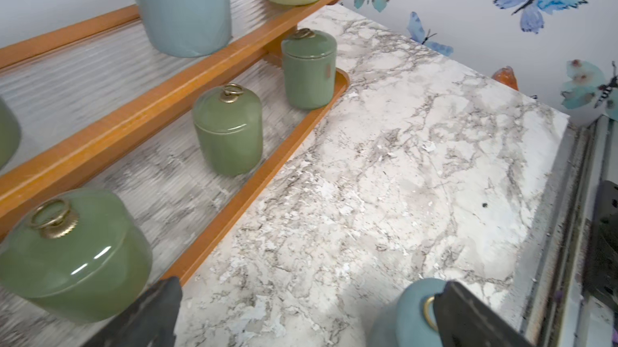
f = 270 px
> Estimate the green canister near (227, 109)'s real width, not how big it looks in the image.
Roughly 6.8 centimeters.
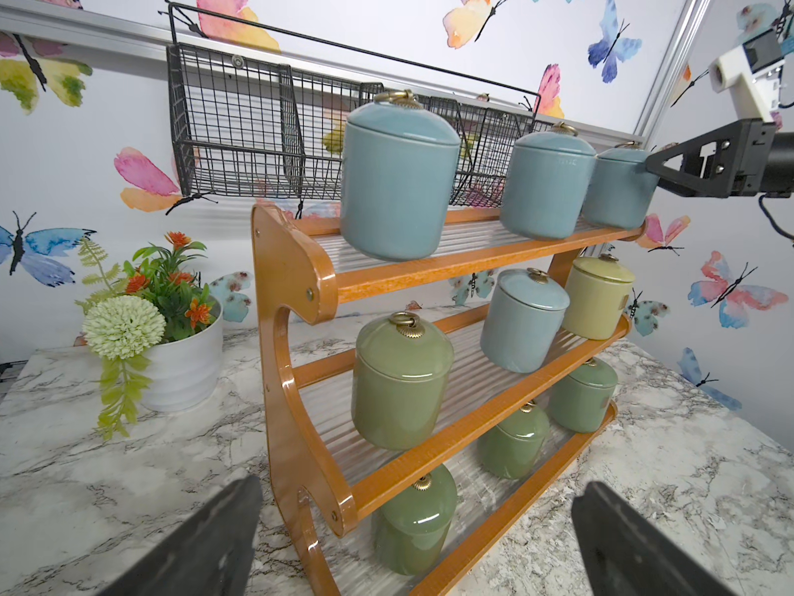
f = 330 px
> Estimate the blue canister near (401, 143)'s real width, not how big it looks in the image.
Roughly 7.1 centimeters.
